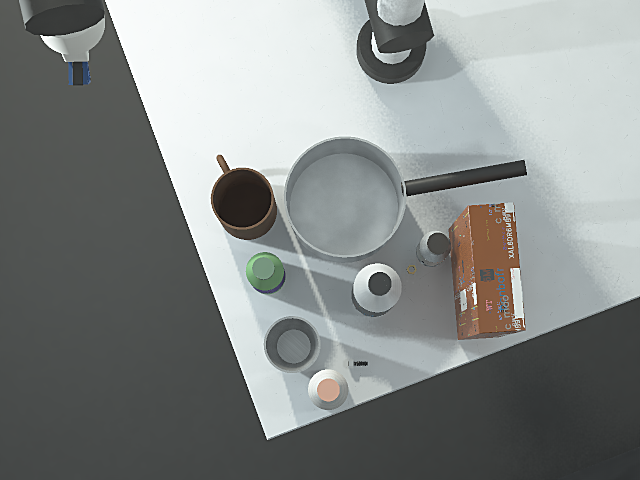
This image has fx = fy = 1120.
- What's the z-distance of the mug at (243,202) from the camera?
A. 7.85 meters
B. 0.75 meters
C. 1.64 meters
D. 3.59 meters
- C. 1.64 meters
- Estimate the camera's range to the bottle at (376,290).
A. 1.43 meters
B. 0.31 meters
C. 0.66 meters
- A. 1.43 meters
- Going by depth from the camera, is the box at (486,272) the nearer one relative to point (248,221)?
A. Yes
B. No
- A. Yes
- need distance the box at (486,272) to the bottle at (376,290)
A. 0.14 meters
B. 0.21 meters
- A. 0.14 meters
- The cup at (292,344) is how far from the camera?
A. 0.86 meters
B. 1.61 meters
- B. 1.61 meters
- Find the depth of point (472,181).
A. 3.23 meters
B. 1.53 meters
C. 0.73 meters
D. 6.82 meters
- B. 1.53 meters
